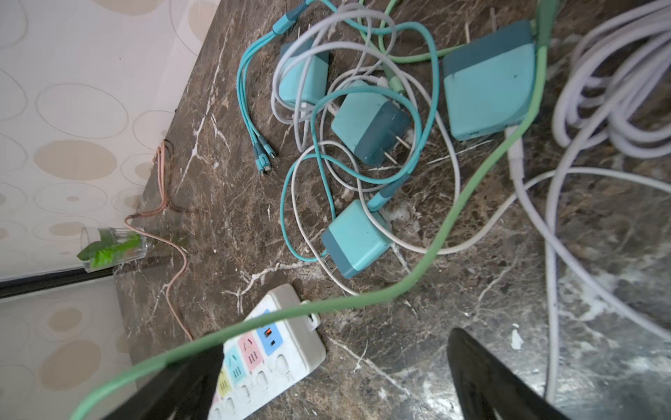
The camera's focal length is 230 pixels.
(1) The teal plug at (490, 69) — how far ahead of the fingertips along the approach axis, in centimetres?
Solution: Still 7.7 cm.
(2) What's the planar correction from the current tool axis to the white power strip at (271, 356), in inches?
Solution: It's 2.5 in to the left and 5.5 in down.
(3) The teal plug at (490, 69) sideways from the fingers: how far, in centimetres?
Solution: From here, 8.0 cm to the right.
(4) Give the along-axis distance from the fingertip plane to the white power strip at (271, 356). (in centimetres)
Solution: 8.4 cm forward.
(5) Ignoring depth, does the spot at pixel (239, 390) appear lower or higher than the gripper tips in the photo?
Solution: The spot at pixel (239, 390) is lower in the photo.
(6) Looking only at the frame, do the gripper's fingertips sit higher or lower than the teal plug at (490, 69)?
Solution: The gripper's fingertips are lower in the frame.
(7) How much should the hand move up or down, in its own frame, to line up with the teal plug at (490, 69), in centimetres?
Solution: In the gripper frame, the vertical correction needed to align with the teal plug at (490, 69) is 9.4 cm up.
